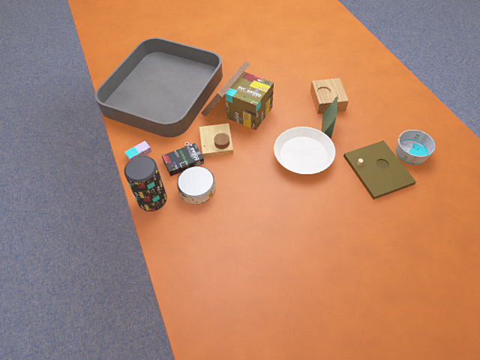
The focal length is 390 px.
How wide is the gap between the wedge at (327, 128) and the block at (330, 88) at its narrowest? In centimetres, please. 0.7
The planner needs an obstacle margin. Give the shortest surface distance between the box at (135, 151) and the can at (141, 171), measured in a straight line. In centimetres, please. 9.0
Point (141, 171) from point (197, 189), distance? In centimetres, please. 13.4
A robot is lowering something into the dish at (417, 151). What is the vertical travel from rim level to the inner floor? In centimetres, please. 3.3
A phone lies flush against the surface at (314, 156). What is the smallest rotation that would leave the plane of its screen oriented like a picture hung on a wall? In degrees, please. 90
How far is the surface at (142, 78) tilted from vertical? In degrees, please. 90
